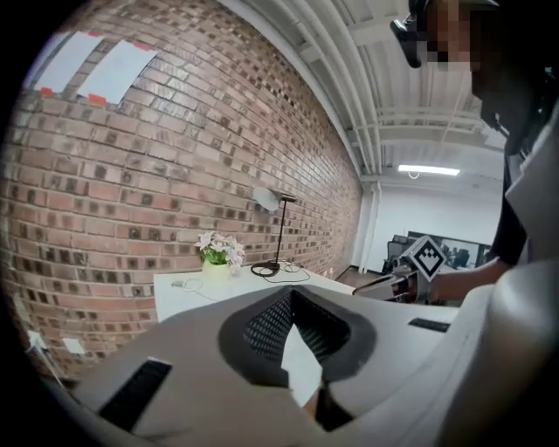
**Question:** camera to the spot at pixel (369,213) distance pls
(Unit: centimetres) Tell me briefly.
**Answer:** The depth is 339.9cm.

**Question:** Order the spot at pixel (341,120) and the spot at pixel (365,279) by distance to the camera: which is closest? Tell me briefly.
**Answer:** Closer: the spot at pixel (341,120)

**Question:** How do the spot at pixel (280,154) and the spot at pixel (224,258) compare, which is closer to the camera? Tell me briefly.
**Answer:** I'd say the spot at pixel (224,258).

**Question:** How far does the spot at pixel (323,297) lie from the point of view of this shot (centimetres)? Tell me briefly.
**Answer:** It's roughly 8.1cm from the lens.

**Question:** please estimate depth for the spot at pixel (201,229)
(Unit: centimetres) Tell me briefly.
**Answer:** It's 50.9cm away.

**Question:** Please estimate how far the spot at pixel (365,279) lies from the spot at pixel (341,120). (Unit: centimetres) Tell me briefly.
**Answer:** I get 330.8cm.

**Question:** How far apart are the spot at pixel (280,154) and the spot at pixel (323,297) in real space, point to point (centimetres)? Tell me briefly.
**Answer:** Estimated: 88.9cm.

